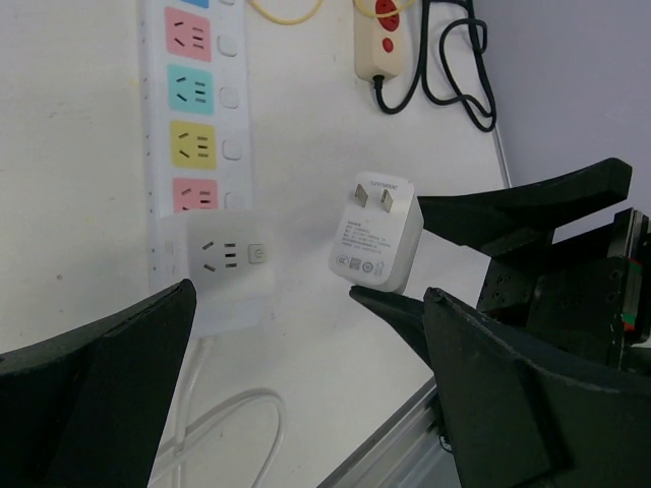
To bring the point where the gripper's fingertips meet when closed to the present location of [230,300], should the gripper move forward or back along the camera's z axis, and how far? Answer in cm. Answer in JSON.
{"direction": "forward", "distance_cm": 10.1}

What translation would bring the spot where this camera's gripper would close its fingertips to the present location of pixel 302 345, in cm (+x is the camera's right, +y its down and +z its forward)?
(-1.5, 7.8, 23.8)

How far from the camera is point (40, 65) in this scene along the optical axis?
26.4 cm

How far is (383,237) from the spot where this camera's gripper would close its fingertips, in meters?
0.056

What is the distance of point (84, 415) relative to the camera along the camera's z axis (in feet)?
0.271

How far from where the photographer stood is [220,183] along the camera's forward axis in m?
0.309

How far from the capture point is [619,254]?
0.567ft

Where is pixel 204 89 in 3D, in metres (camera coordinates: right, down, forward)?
(-0.091, -0.120, 0.304)

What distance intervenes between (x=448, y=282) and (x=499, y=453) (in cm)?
47.0

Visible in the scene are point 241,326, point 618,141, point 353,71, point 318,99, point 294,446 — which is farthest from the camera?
point 618,141

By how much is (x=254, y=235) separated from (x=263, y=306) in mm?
120

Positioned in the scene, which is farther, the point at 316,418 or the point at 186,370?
the point at 316,418

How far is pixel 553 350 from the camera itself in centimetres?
8.9

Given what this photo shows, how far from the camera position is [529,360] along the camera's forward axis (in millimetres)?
80

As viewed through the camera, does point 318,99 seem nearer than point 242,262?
No

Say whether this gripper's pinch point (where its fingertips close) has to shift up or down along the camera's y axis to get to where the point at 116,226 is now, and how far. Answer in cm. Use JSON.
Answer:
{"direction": "up", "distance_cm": 3.3}

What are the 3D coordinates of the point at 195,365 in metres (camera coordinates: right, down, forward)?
(-0.104, 0.097, 0.322)

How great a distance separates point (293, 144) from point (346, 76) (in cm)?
11.2

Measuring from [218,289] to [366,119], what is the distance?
0.291 meters

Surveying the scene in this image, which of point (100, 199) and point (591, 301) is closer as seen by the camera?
point (591, 301)

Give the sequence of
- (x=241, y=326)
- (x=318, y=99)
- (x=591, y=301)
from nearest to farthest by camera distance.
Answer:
1. (x=591, y=301)
2. (x=241, y=326)
3. (x=318, y=99)

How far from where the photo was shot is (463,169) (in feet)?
1.865

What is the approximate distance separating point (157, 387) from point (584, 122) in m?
0.683

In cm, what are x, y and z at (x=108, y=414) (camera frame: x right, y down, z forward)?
(-5.0, 3.9, 9.2)

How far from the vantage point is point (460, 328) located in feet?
0.358

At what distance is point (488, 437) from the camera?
0.296 feet

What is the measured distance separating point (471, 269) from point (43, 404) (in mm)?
566
